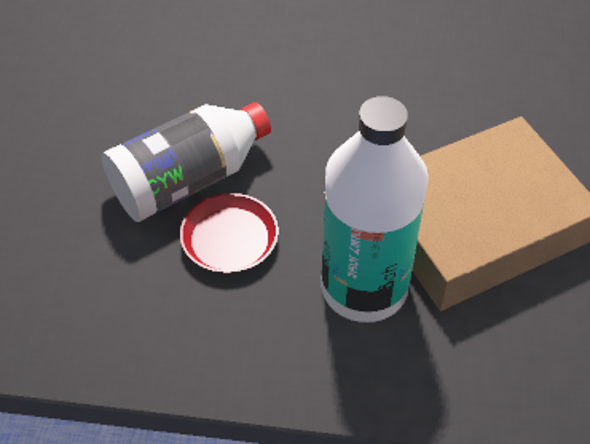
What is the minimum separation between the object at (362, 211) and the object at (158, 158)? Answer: 10.8 cm
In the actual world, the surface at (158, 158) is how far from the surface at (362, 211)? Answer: 20.3 cm
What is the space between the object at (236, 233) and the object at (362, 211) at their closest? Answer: 4.2 cm
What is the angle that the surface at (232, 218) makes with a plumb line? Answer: 90°
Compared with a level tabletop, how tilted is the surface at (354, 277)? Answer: 90°
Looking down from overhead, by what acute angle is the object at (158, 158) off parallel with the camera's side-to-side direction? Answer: 35°
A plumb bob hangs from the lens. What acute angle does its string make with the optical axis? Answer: 37°
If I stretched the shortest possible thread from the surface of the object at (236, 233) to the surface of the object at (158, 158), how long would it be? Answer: 0.9 cm
